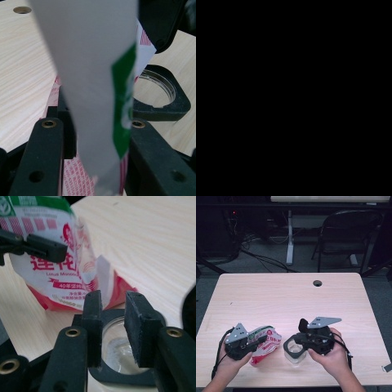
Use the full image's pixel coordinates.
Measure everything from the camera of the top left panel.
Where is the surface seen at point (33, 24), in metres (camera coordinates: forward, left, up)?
(0.408, 0.156, 0.177)

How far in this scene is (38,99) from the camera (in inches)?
10.33

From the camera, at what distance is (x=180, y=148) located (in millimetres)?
255

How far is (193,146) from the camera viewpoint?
0.263 meters

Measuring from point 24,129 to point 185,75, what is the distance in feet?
1.033

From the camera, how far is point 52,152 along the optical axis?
59mm

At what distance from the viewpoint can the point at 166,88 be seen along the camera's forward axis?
0.215 meters

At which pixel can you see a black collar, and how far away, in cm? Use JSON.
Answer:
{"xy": [160, 109], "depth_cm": 18.1}

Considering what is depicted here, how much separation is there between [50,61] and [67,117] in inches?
10.47

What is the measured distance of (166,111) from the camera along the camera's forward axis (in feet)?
0.592

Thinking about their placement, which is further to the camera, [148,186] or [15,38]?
[15,38]

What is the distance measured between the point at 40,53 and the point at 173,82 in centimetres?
24.5

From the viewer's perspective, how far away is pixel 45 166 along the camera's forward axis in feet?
0.172

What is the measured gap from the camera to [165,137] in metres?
0.263

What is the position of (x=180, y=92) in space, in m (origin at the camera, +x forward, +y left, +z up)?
(0.201, -0.085, 0.006)

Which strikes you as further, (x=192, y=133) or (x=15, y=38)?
(x=15, y=38)

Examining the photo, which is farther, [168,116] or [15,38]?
[15,38]

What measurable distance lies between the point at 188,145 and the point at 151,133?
8.64 inches
